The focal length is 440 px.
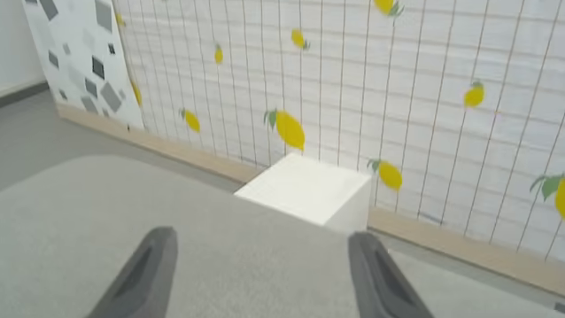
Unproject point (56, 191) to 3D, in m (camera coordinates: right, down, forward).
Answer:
(-0.301, 0.043, 0.563)

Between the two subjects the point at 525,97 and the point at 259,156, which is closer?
the point at 525,97

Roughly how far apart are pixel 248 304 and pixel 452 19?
2.001ft

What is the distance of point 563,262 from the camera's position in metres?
0.81

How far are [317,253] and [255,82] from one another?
27.25 inches

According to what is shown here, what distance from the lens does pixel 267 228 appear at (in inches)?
18.37

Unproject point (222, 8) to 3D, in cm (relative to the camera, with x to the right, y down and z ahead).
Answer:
(-13.5, -33.8, 102.0)

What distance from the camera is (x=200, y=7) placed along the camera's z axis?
1056mm

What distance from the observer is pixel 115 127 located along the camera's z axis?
1525 millimetres

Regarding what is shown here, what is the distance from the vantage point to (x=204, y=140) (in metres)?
1.26

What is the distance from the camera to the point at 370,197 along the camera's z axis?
997 millimetres

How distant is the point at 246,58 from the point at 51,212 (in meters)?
0.64

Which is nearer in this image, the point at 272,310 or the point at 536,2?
the point at 272,310

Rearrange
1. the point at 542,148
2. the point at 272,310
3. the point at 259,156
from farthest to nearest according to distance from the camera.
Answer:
the point at 259,156 → the point at 542,148 → the point at 272,310

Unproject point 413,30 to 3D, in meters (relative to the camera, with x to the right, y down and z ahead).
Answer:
(0.225, -0.220, 0.803)

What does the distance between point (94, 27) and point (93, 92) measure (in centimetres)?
25.4

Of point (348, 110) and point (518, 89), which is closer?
point (518, 89)

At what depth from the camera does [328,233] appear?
0.46m

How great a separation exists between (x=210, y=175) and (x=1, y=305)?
36.22 inches

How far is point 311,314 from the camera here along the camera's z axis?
0.35 meters

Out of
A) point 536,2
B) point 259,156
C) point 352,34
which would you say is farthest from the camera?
point 259,156

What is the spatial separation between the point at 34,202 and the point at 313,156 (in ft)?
2.12

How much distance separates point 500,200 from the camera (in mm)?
830
